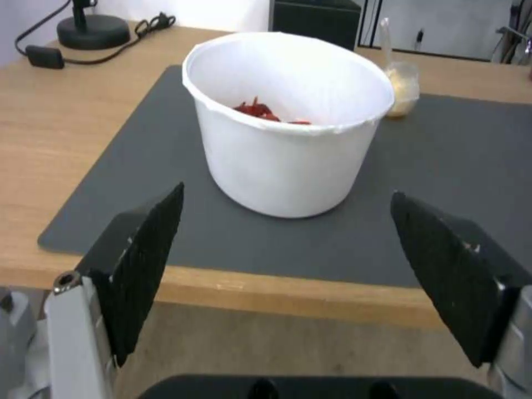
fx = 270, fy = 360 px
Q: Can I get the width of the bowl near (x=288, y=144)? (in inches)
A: 7.7in.
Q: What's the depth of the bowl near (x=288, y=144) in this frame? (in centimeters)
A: 22.5cm.
